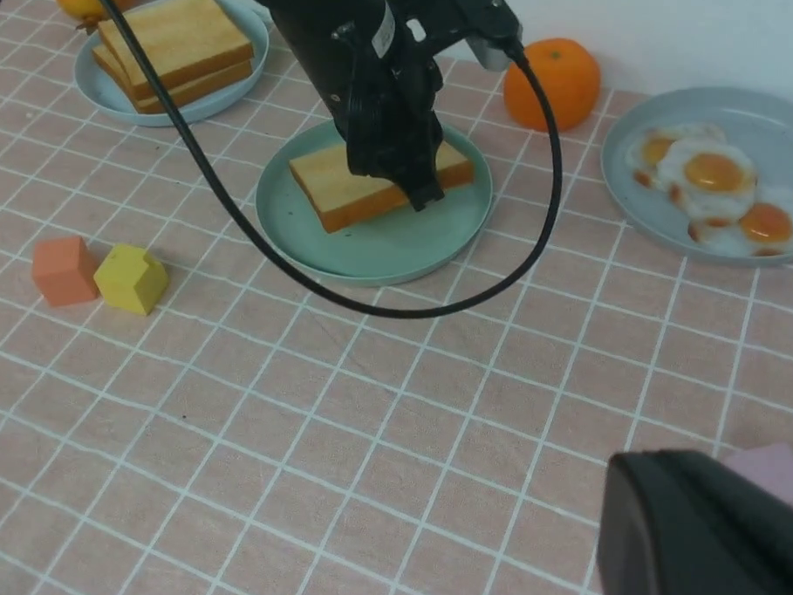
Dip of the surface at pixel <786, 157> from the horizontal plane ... 2 degrees
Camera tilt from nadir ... 39 degrees
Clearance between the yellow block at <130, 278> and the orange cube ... 1.1 cm
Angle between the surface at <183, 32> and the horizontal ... 2 degrees
